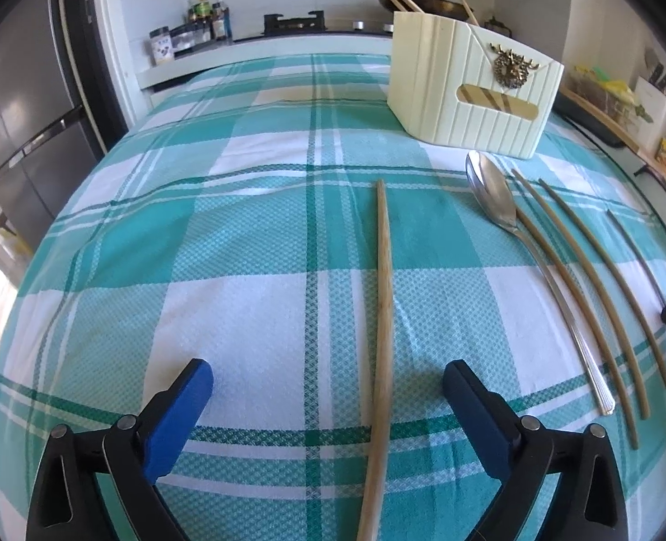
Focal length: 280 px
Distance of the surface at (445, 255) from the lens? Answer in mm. 149 millimetres
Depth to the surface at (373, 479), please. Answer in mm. 80 millimetres
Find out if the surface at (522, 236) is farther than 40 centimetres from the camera no
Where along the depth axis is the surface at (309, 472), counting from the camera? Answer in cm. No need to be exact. 8 centimetres
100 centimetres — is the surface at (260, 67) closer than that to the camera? yes
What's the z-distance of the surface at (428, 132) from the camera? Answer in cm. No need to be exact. 23 centimetres
